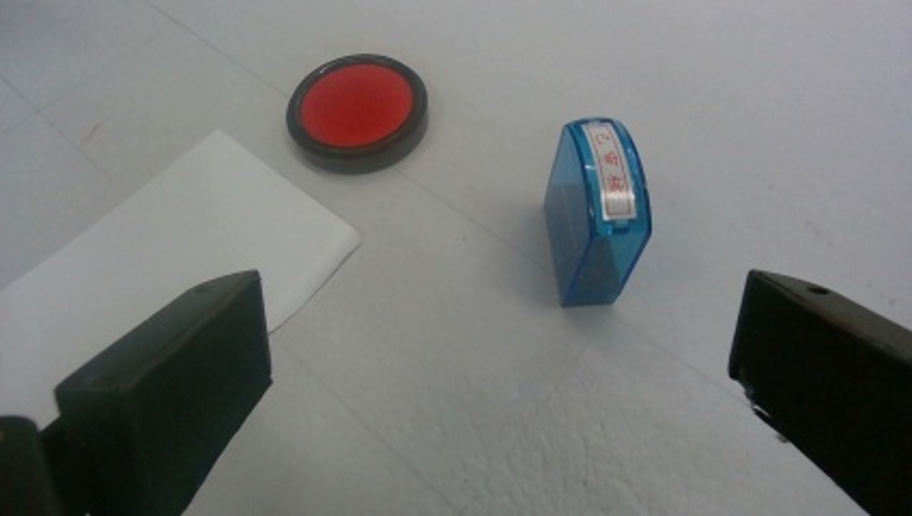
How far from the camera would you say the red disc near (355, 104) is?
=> 22.8 cm.
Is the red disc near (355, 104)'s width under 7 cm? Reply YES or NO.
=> YES.
